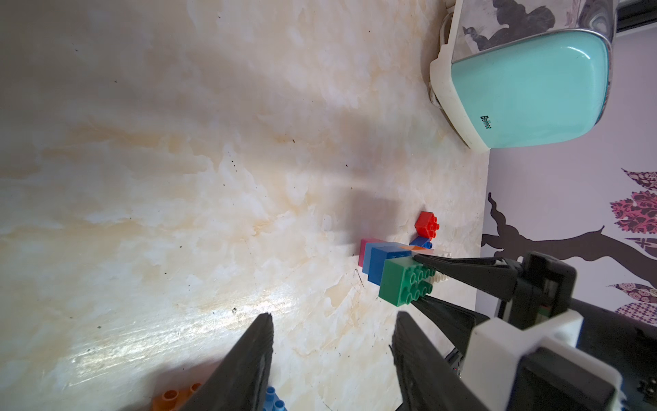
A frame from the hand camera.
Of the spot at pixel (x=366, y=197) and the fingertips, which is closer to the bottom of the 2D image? The fingertips.
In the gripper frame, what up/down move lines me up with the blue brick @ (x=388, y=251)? Down by 63 mm.
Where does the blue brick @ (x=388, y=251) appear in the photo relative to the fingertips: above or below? Above.
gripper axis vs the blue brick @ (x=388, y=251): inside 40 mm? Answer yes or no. No
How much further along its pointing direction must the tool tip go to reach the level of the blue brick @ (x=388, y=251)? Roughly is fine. About 122 mm.
